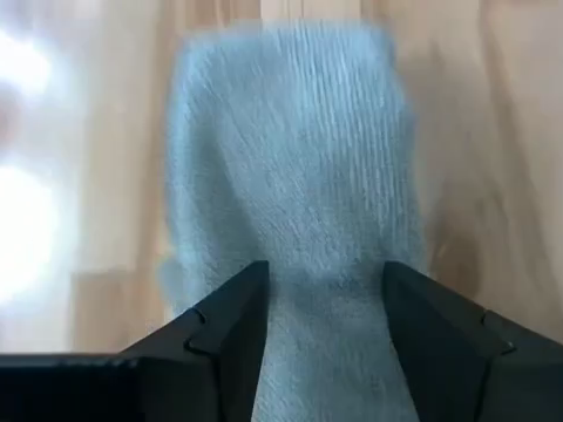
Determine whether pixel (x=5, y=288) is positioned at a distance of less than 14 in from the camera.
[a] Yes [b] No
a

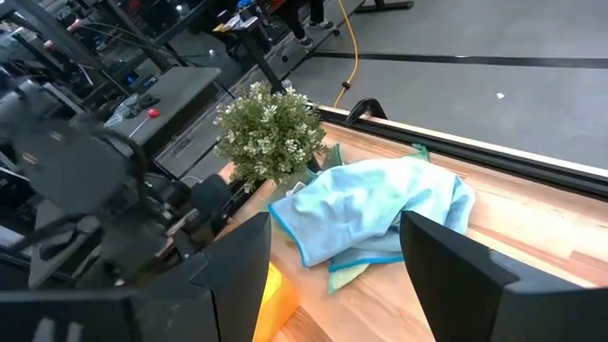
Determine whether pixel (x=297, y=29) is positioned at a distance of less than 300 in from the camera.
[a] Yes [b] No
a

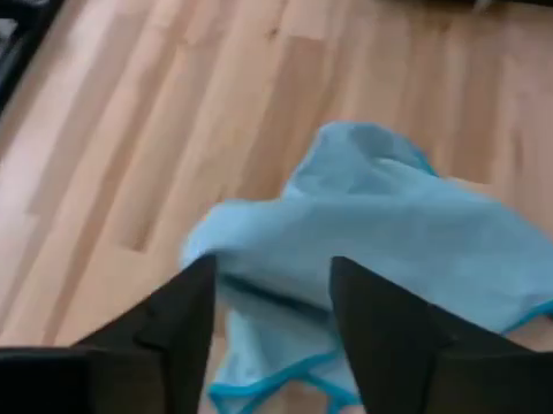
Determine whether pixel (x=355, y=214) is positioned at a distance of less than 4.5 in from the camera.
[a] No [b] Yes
a

